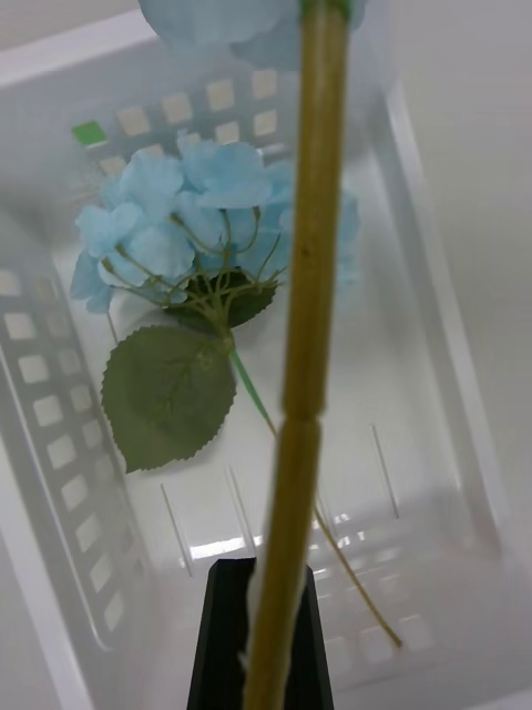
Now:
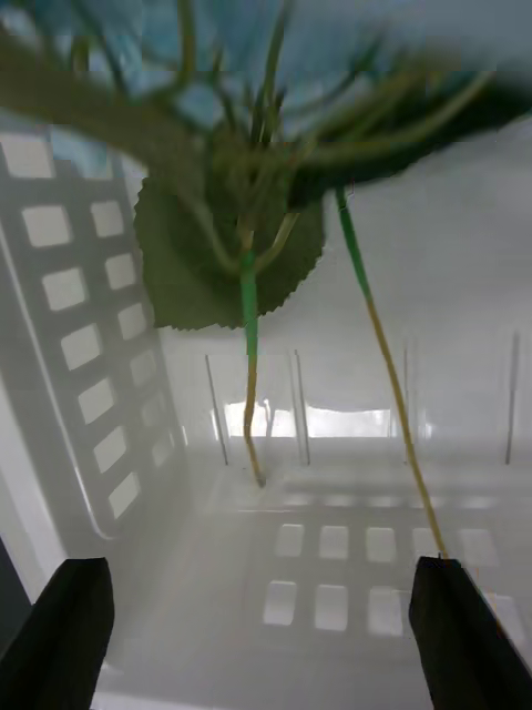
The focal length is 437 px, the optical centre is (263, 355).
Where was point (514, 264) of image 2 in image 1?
[358, 381]
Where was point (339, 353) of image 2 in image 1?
[261, 462]
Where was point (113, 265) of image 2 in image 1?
[87, 429]
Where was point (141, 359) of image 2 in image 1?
[113, 498]
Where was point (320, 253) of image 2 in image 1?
[235, 393]
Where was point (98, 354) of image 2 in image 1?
[85, 497]
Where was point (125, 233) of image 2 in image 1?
[93, 406]
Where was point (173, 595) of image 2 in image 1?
[165, 701]
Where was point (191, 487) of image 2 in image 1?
[163, 605]
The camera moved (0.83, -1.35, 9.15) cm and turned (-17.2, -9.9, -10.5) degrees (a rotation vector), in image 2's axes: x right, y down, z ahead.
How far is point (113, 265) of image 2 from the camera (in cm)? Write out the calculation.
Same point in image 1: (87, 429)
Lens distortion: small
Corrected for the turn = (87, 429) rotated by (17.2, 9.9, 10.5) degrees = (171, 272)
Shift in x = 171 - 113 = 58 px
Pixels from centre = 171 - 263 = -92 px
Depth = (focal length · move right - pixels from centre · move ahead) / shift = (437 · 0.83 - (-92) · 9.15) / 58 = (362.71 - (-841.8)) / 58 = 1204.51 / 58 = 20.8 cm
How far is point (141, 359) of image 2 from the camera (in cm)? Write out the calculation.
Same point in image 1: (113, 498)
Lens distortion: small
Corrected for the turn = (113, 498) rotated by (17.2, 9.9, 10.5) degrees = (188, 339)
Shift in x = 188 - 141 = 47 px
Pixels from centre = 188 - 263 = -75 px
Depth = (focal length · move right - pixels from centre · move ahead) / shift = (437 · 0.83 - (-75) · 9.15) / 47 = (362.71 - (-686.25)) / 47 = 1048.96 / 47 = 22.3 cm
